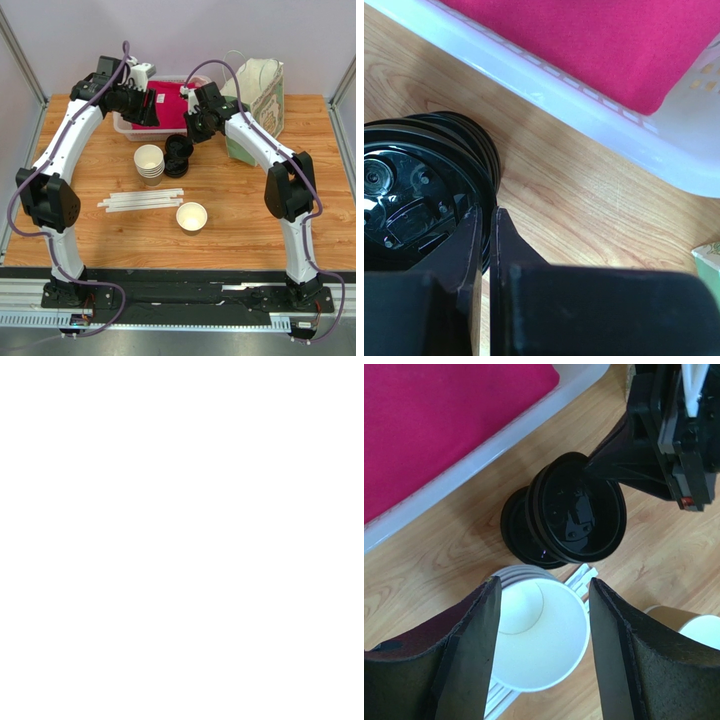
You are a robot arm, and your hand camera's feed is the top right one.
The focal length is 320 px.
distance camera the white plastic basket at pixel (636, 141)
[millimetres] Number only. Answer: 144
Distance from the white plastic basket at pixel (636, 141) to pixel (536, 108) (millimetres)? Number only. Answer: 117
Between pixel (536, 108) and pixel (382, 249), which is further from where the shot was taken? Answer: pixel (536, 108)
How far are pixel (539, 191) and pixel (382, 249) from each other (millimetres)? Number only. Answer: 137
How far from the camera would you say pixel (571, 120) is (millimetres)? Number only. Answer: 143
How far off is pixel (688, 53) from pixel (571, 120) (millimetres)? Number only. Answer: 62
